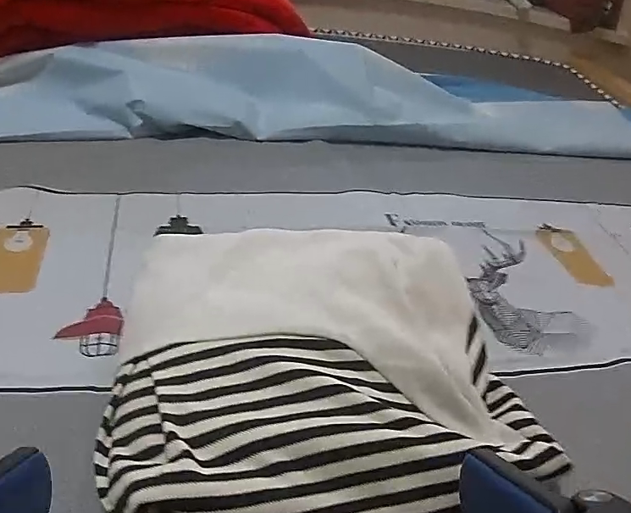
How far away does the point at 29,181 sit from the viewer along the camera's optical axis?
69.5 cm

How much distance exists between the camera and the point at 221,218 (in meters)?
0.675

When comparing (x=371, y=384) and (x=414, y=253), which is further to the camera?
(x=414, y=253)

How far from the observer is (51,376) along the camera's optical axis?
44.0cm

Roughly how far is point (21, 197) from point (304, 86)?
0.421 m

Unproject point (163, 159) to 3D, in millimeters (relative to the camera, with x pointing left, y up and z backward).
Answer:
(190, 123, -776)

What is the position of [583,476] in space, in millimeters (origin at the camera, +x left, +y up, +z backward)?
(-204, -160, -422)

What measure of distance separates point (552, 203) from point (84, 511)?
0.692 metres

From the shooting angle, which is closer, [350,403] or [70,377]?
[350,403]

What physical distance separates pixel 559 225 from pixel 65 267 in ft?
1.897

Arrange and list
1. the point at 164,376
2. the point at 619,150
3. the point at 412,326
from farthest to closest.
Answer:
the point at 619,150 → the point at 412,326 → the point at 164,376

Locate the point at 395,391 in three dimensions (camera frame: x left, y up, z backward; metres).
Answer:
(-0.052, -0.087, -0.402)

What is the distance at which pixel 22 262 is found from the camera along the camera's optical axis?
1.829 feet

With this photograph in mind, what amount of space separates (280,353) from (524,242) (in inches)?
16.62

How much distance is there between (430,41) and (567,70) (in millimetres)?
368

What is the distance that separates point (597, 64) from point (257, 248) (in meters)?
1.421

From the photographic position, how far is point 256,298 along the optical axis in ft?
1.411

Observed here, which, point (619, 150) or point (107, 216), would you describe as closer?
point (107, 216)

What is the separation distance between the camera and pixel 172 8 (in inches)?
33.52

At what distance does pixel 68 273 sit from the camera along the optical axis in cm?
55.2

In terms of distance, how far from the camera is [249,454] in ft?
1.071

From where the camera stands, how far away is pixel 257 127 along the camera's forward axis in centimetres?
85.7

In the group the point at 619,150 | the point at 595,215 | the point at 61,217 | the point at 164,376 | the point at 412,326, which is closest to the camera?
the point at 164,376
